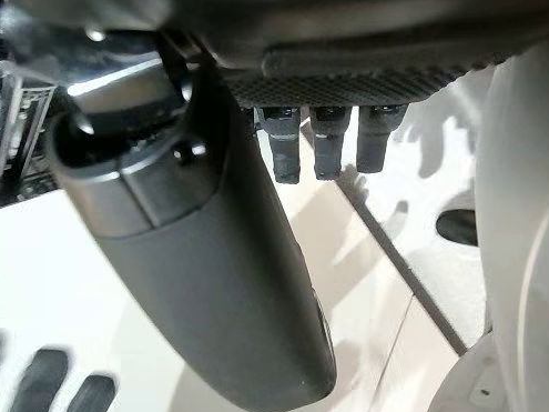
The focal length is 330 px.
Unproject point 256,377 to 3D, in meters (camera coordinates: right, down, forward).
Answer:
(-0.004, 0.038, 0.072)

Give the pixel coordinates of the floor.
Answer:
[387, 309]

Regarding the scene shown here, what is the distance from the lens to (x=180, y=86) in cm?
5.4

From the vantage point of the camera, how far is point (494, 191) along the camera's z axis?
8.9 centimetres

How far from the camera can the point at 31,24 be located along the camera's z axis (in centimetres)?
5.0

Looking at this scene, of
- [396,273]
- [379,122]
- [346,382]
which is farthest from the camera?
[396,273]

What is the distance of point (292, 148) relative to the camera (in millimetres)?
170

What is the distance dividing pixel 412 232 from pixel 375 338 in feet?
0.794

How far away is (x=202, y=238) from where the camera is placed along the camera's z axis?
0.056 m

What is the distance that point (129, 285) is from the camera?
6.2cm

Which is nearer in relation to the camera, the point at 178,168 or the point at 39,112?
the point at 178,168

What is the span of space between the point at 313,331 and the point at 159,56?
63 mm

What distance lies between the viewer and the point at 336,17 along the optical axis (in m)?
0.049

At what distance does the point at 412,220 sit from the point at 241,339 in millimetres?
649

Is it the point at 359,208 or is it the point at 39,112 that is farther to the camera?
the point at 359,208

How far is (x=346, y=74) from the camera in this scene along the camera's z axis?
66mm

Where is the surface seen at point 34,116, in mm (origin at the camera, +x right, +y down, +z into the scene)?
(-209, -77, 318)

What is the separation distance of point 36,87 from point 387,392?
54.1 cm
